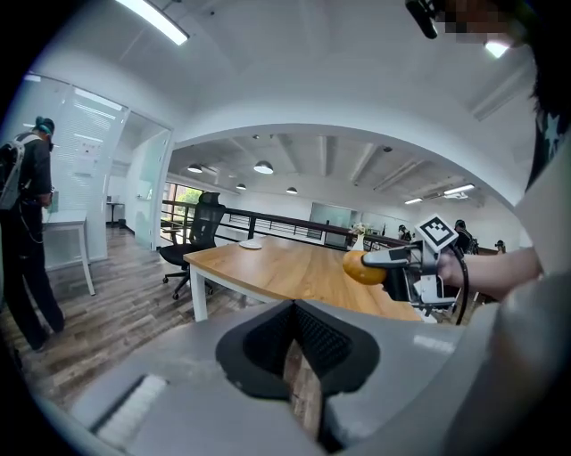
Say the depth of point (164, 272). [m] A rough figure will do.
1.46 metres
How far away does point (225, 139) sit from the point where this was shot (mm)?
3811 millimetres
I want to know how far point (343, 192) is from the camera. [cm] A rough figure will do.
599 centimetres
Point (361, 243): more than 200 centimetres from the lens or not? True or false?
False
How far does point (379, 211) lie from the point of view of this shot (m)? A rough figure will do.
5.65 metres
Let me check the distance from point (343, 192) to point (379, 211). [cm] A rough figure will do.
198 centimetres
